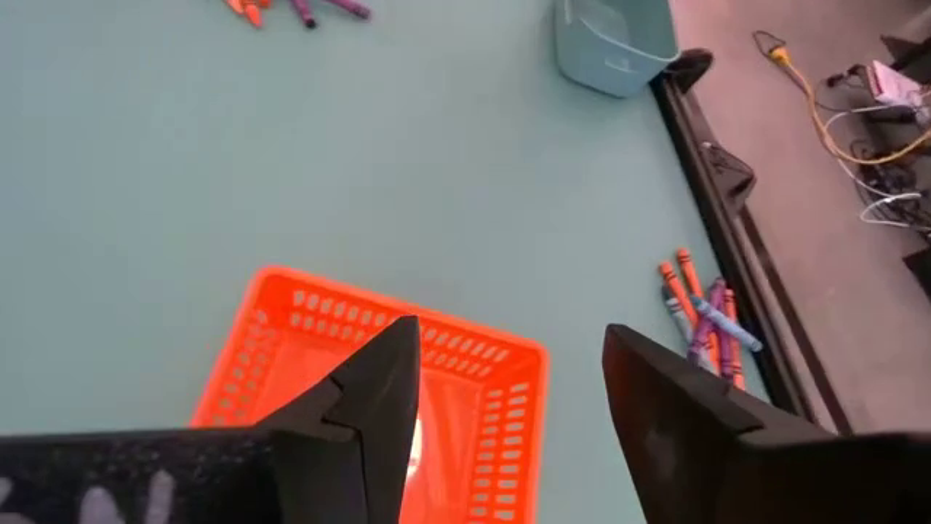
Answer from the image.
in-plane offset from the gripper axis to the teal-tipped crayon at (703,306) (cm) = 16.9 right, 10.2 down
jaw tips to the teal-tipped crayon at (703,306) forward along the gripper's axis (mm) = 231
